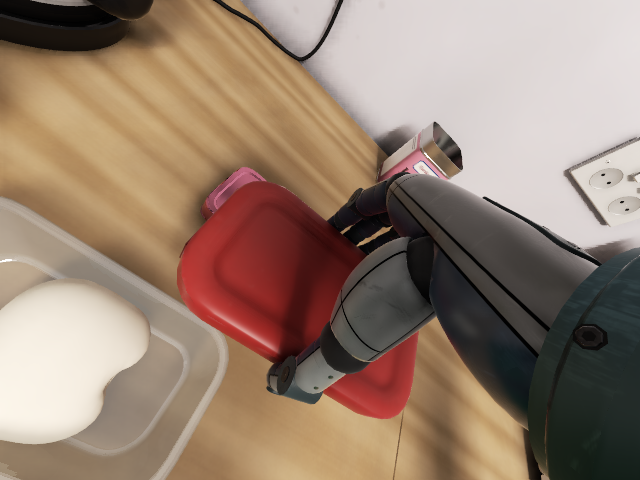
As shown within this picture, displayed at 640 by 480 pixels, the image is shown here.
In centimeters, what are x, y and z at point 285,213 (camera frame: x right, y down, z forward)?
(-2.3, -1.8, 17.5)

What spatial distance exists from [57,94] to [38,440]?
9.91 inches

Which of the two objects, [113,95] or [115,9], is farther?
[113,95]

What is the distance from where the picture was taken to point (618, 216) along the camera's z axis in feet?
1.483

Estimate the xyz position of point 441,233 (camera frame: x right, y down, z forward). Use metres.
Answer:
(0.036, -0.002, 0.076)

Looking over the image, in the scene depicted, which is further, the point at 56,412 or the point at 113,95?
the point at 113,95

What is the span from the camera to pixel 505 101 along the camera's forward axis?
1.351ft

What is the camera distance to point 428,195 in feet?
0.305

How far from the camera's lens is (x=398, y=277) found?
0.260ft

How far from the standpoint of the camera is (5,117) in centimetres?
19.1

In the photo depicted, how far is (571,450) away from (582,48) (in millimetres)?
522

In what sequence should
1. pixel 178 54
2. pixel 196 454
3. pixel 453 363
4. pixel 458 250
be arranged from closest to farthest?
pixel 458 250
pixel 196 454
pixel 178 54
pixel 453 363

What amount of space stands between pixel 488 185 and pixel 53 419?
62.6cm

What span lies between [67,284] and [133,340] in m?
0.046

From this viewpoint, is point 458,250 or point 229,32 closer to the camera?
point 458,250

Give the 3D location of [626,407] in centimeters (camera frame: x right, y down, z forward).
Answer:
(3.7, 2.0, 3.2)

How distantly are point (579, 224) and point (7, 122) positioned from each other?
78.7 centimetres

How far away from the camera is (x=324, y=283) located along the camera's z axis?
6.74 inches

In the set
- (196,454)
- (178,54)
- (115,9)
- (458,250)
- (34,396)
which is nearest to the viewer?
(458,250)

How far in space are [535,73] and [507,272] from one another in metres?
0.489

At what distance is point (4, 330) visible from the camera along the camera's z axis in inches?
4.67

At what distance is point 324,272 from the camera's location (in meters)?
0.175

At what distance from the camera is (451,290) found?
0.213ft
